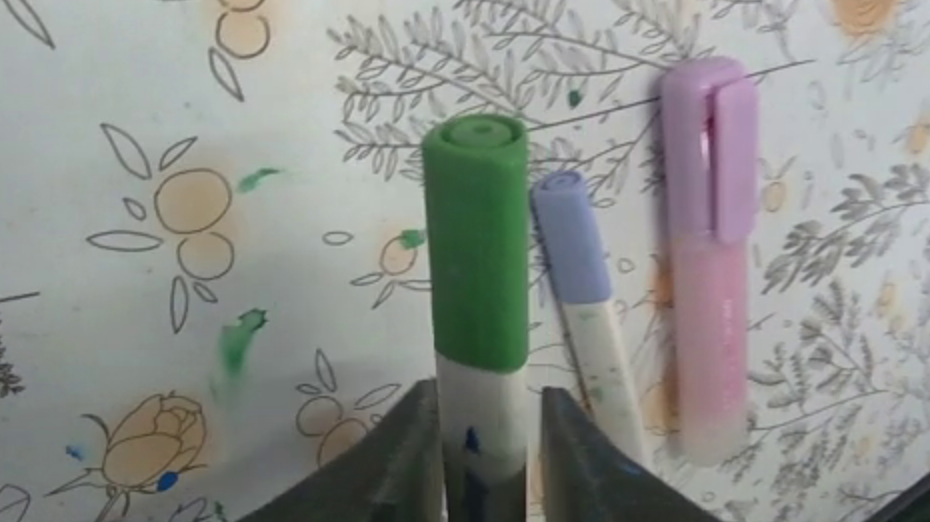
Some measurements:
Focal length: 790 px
| the pink pen near x=707, y=93 forward separation from the gripper tips along the approach axis | 0.08 m |
| the pink pen near x=707, y=93 left-right relation to gripper | right |
| the small green pen cap near x=477, y=153 distance from viewpoint | 0.07 m |
